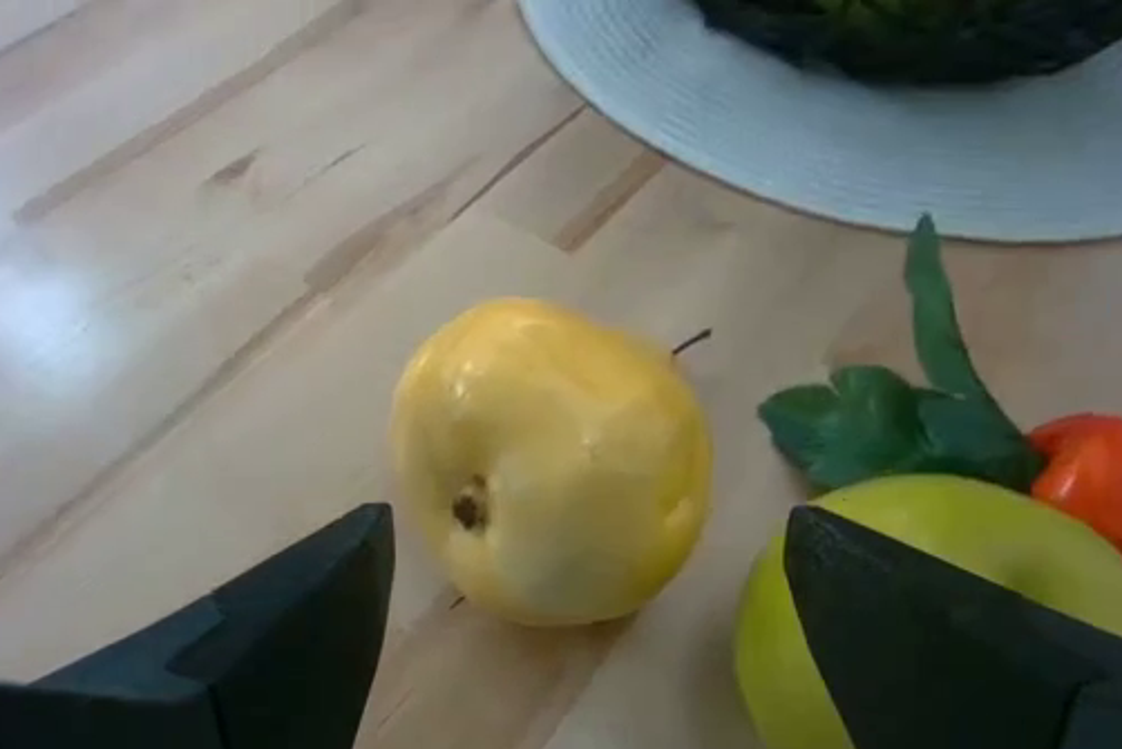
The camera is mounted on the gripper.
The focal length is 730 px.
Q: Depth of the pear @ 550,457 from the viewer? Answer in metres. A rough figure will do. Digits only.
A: 0.15
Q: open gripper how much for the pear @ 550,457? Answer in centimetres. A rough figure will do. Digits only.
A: 7
